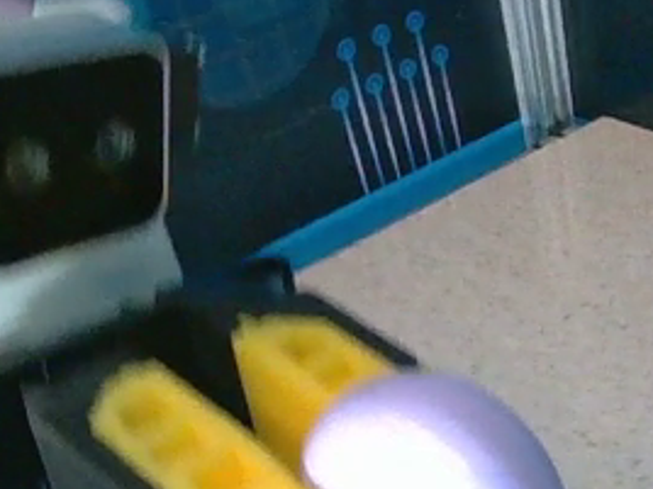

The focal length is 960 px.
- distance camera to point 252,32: 815 mm
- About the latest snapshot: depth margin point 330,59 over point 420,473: 718 mm
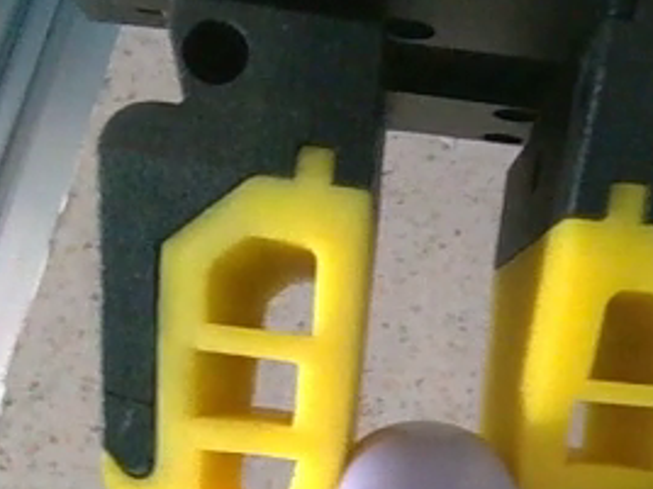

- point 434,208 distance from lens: 401 mm
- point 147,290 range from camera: 95 mm
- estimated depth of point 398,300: 383 mm
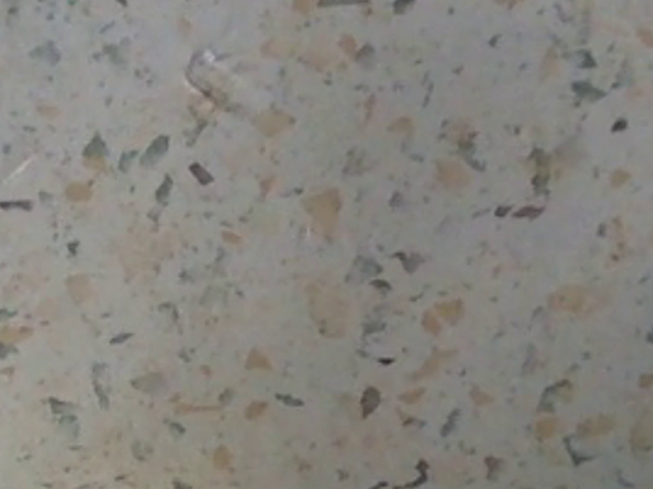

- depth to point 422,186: 89 mm
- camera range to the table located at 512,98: 88 mm
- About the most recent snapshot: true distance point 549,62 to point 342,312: 30 mm
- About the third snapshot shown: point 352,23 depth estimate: 88 mm
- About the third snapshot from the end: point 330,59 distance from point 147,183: 675 mm
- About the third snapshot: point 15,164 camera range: 92 mm
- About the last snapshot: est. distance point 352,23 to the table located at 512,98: 16 mm
